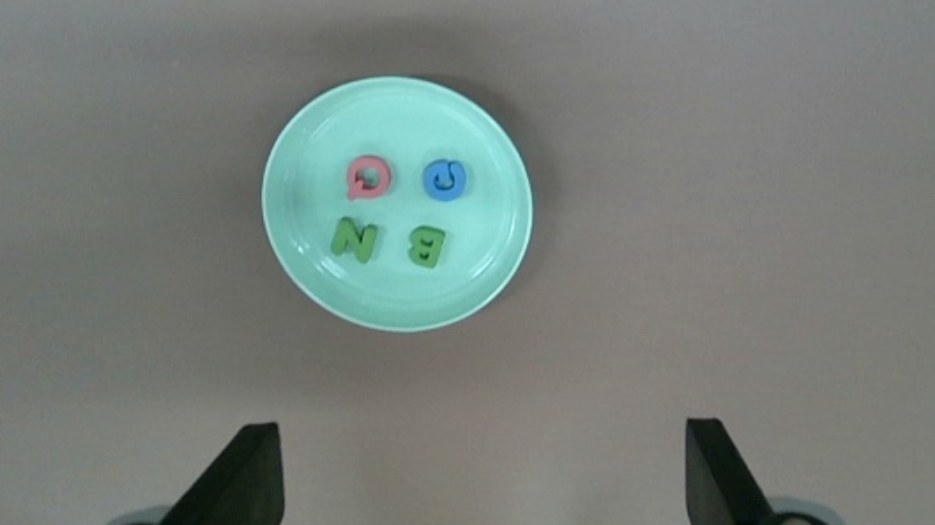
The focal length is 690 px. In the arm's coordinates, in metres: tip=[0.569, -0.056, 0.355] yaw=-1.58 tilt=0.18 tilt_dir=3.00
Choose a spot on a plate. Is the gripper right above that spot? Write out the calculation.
Plate: pixel (396, 197)
Going straight down, the gripper lands at: (520, 121)
Gap right in the picture ≈ -0.094 m
Gap up in the picture ≈ -0.056 m
Picture right, in the arm's axes = (cos(yaw), sin(yaw)) = (cos(-1.58), sin(-1.58)) = (-0.009, -1.000)
Picture up, in the arm's axes = (-sin(yaw), cos(yaw)) = (1.000, -0.009)
Move = gap right · picture right + gap up · picture up = -0.094 · (-0.009, -1.000) + (-0.056) · (1.000, -0.009) = (-0.055, 0.095) m
Goal = tip + move = (0.569, -0.056) + (-0.055, 0.095) = (0.514, 0.039) m
Length of the move = √((-0.055)² + 0.095²) = 0.110 m
Lined up (within 0.02 m)? 0.110 ≥ 0.02, so no
